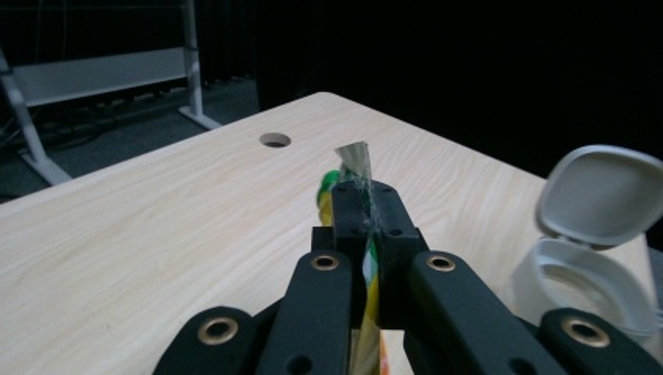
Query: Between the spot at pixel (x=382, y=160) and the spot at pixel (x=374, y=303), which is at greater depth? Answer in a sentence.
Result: Out of the spot at pixel (x=382, y=160) and the spot at pixel (x=374, y=303), the one further from the camera is the spot at pixel (x=382, y=160).
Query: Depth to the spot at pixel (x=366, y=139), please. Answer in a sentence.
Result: From where the picture was taken, the spot at pixel (x=366, y=139) is about 58.4 centimeters away.
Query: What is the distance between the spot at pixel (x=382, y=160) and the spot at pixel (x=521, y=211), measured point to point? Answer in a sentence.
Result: distance from the spot at pixel (x=382, y=160) to the spot at pixel (x=521, y=211) is roughly 21.2 centimeters
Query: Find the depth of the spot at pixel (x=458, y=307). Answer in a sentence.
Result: The distance from the camera to the spot at pixel (x=458, y=307) is 5.9 centimeters.
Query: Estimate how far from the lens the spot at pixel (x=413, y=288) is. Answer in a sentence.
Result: Along the camera's viewing axis, the spot at pixel (x=413, y=288) is 7.2 centimeters out.
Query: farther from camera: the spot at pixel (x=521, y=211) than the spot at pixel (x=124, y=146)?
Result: No.
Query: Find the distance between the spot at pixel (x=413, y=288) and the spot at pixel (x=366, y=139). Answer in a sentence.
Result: In the real scene, the spot at pixel (x=413, y=288) and the spot at pixel (x=366, y=139) are separated by 52.5 centimeters, point to point.
